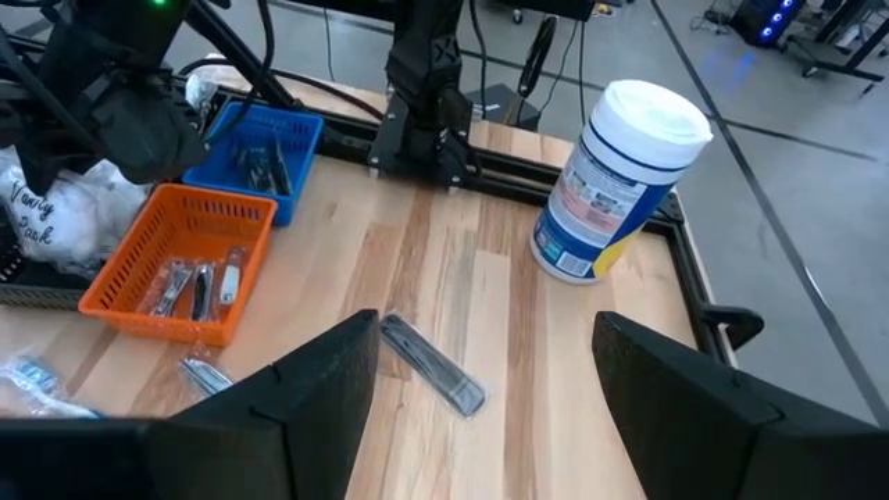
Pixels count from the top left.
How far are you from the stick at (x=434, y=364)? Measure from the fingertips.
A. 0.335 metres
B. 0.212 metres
A
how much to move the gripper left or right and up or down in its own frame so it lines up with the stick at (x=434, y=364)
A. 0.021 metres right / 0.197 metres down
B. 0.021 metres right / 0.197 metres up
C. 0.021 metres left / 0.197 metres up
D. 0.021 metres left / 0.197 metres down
D
